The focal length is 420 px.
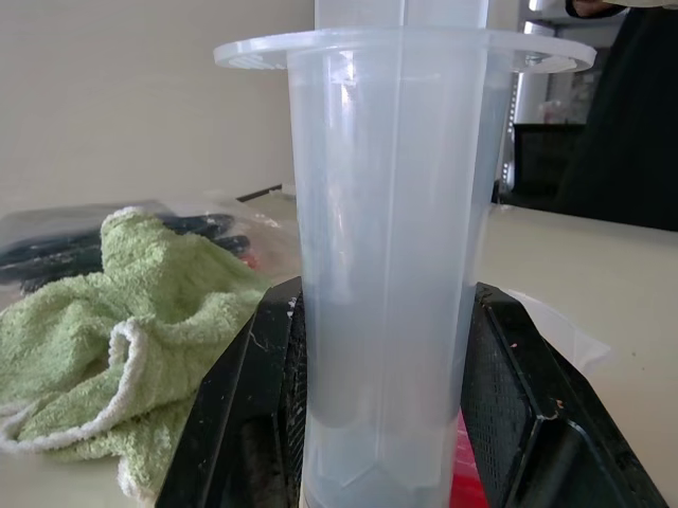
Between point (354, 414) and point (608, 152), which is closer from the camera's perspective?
point (354, 414)

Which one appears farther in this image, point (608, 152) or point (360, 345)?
point (608, 152)

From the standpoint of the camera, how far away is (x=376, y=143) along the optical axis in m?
0.065

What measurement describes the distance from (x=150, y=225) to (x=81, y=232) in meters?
0.094

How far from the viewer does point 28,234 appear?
39.1cm

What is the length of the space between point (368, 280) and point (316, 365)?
0.92 inches

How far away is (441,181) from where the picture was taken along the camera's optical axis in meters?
0.066

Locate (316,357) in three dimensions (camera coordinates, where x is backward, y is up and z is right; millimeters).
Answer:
(-83, -20, -5)

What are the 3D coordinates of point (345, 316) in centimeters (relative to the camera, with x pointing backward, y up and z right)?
(-7.5, -1.1, 0.1)

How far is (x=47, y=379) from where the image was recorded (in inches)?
11.61

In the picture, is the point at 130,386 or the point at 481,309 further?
the point at 130,386

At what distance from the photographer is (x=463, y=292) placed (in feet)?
0.245

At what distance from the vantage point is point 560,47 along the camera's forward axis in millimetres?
64

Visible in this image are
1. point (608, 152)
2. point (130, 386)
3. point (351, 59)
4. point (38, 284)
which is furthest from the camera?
point (608, 152)

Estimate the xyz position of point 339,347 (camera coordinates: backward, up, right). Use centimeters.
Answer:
(-7.8, -1.7, 0.0)

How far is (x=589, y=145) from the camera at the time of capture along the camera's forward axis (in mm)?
784

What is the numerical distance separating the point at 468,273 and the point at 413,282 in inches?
0.44

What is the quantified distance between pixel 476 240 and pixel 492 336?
0.054ft

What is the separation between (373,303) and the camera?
73 mm

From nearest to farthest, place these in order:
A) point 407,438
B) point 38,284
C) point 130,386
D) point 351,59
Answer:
point 351,59 → point 407,438 → point 130,386 → point 38,284

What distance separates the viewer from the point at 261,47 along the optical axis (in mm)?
65

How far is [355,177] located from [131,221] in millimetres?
338
